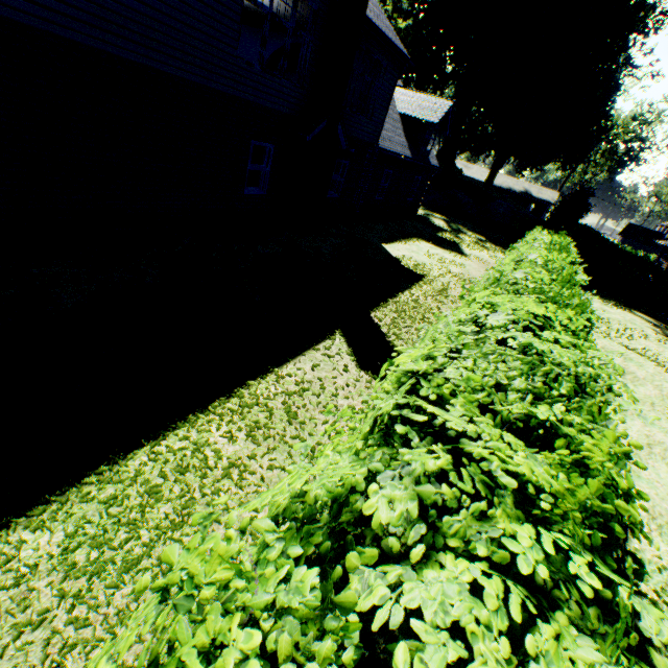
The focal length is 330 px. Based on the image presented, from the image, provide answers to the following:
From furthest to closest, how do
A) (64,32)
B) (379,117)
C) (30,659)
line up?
(379,117), (64,32), (30,659)

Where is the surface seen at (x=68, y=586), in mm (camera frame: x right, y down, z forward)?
(-2201, 2089, 2768)

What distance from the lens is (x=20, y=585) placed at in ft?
8.93

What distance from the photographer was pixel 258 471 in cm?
416

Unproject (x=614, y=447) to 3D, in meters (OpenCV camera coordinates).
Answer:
(1.78, 0.72, 2.12)

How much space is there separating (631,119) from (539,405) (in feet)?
269

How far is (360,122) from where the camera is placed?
14.3 m

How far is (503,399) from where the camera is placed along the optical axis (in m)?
3.39

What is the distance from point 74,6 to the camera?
5.88 meters

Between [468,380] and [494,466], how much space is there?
749 mm

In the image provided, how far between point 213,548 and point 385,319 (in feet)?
25.1

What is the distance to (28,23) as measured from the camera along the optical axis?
5547 millimetres

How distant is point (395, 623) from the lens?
1.31 m

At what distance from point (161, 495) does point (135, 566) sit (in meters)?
0.65

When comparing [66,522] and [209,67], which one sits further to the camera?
[209,67]

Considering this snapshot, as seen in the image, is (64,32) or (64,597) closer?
(64,597)

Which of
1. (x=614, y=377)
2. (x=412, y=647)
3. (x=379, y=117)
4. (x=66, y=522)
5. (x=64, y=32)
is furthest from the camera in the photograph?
(x=379, y=117)

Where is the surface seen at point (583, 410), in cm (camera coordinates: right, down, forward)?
(227, 70, 303)

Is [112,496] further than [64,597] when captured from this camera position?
Yes

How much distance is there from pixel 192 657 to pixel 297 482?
724mm

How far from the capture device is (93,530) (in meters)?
3.17

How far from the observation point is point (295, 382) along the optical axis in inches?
222

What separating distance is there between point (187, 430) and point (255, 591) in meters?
3.49
